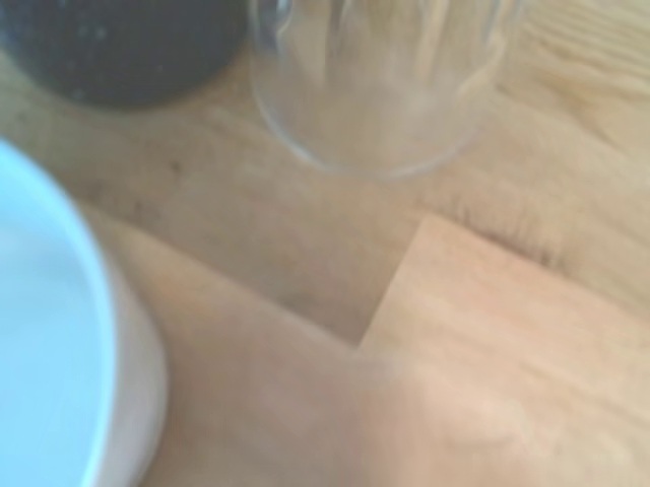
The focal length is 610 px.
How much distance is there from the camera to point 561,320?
0.198 meters

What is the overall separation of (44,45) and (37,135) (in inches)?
1.56

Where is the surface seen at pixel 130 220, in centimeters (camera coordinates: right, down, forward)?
(-6.7, -0.9, 20.2)

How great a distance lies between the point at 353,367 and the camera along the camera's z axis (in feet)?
0.633

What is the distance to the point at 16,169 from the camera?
12.0 cm

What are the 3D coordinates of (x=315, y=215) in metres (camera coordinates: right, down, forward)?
(-0.006, -0.011, 0.205)

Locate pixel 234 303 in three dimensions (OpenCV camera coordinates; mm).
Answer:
(-32, 18, 197)

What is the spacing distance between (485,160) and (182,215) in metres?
0.105

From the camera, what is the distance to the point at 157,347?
0.596ft

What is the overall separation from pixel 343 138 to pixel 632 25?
0.392 ft

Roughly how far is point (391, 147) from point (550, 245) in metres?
0.062

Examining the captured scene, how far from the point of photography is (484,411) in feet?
0.624

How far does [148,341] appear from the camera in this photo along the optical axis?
16.5 cm

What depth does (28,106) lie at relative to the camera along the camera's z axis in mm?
213

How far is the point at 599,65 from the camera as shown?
0.223m

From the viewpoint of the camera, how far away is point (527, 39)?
225 mm

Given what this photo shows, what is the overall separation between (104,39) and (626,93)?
0.581 ft

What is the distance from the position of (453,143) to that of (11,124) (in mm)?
152
